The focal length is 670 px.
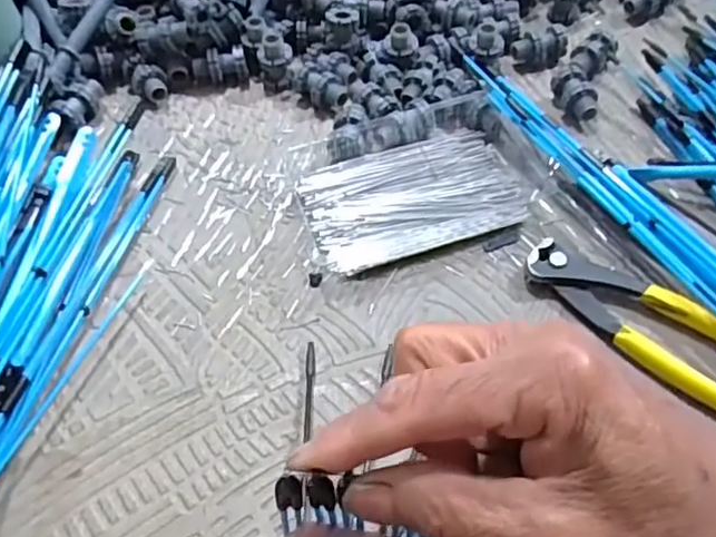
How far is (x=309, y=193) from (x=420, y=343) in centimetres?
24.1

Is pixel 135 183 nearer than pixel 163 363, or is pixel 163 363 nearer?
pixel 163 363

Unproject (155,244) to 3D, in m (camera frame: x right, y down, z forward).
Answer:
(-0.122, -0.015, 0.413)

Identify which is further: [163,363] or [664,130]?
[664,130]

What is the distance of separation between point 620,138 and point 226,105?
0.273 m

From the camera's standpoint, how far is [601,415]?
16.5 centimetres

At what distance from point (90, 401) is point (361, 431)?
8.78 inches

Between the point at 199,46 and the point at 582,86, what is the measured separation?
0.876ft

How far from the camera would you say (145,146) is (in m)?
0.462

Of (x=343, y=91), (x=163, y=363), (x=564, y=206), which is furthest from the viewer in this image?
(x=343, y=91)

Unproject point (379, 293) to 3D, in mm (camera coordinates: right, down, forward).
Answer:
(12, 14, 384)

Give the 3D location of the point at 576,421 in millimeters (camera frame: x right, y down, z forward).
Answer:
(54, 38, 165)

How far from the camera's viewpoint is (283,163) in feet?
1.468

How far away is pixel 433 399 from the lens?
0.577ft

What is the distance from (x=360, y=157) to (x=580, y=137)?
0.491 ft

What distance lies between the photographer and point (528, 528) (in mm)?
168

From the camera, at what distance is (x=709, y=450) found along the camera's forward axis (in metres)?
0.167

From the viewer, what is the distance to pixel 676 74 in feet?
1.492

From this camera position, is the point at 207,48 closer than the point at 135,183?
No

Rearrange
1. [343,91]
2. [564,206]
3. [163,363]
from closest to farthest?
[163,363]
[564,206]
[343,91]

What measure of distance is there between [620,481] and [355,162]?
305mm

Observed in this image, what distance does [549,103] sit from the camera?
0.462 m

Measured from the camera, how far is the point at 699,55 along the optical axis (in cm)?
45.8
